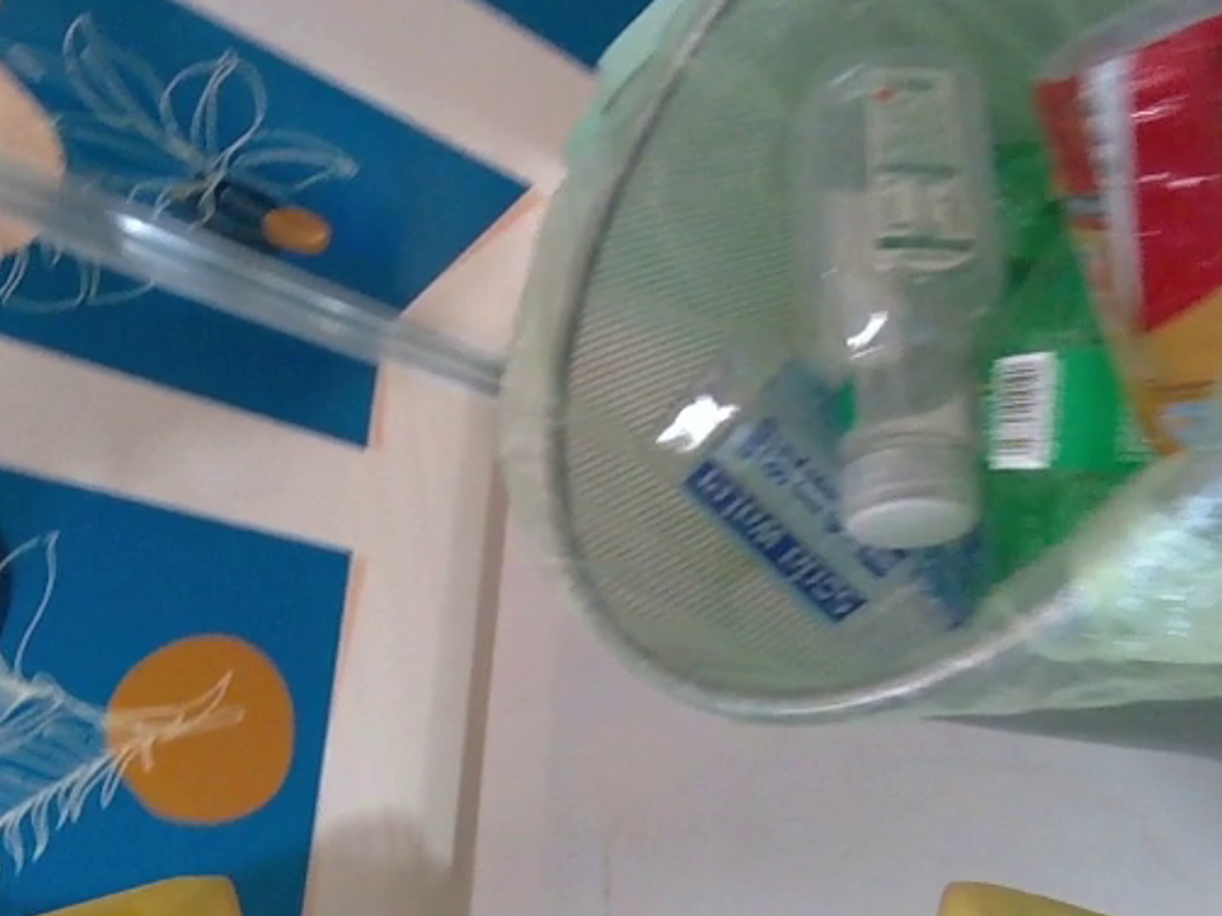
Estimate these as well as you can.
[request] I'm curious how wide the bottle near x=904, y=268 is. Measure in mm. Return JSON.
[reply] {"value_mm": 58}
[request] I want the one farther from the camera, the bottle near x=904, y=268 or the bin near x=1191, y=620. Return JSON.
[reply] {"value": "bottle"}
